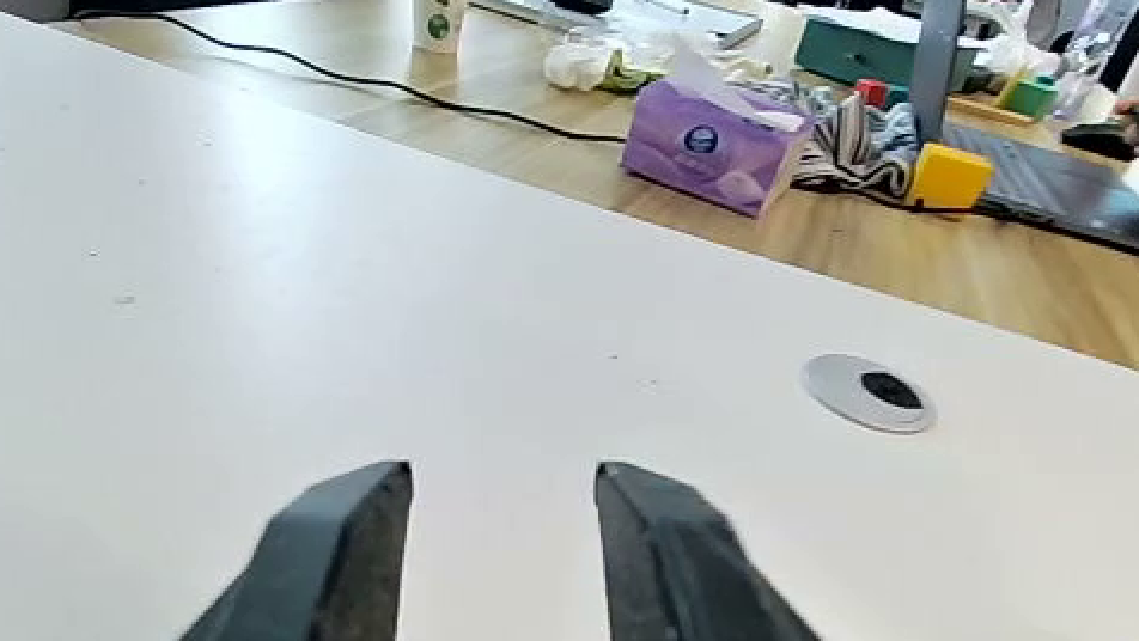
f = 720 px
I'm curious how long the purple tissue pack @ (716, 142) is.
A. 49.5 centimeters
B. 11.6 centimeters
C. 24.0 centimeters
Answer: B.
